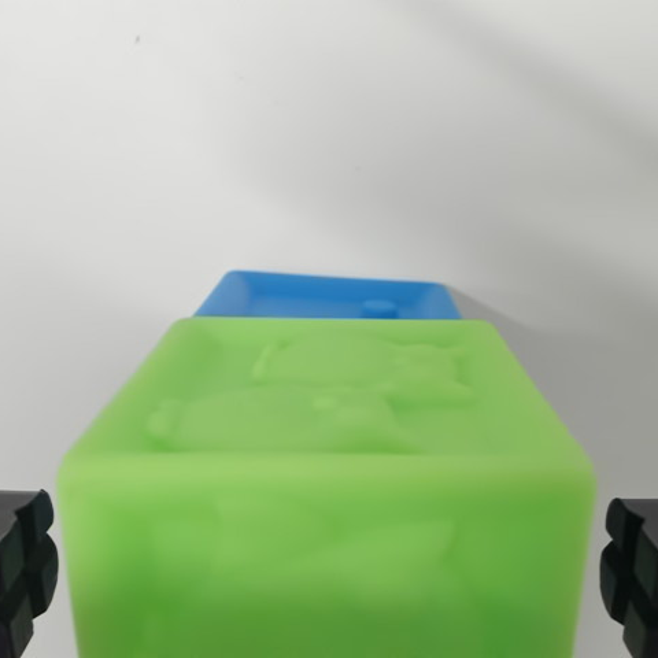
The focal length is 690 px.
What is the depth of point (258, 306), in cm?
14.9
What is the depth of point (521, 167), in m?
0.158
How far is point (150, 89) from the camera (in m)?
0.154
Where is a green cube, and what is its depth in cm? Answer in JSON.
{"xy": [295, 487], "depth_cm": 7.1}
